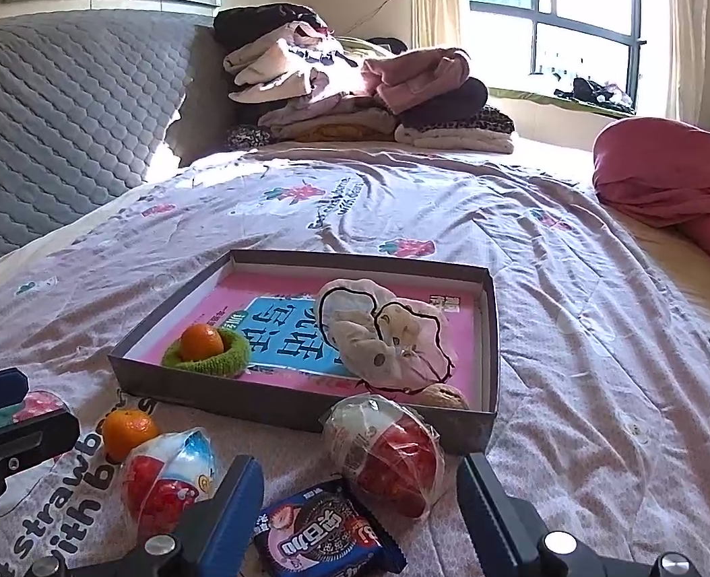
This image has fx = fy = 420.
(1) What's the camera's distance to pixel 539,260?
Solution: around 51.2 centimetres
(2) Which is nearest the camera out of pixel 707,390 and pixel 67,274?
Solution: pixel 707,390
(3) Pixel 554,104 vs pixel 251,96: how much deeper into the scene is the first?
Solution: around 113.7 centimetres
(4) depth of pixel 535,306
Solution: around 41.3 centimetres
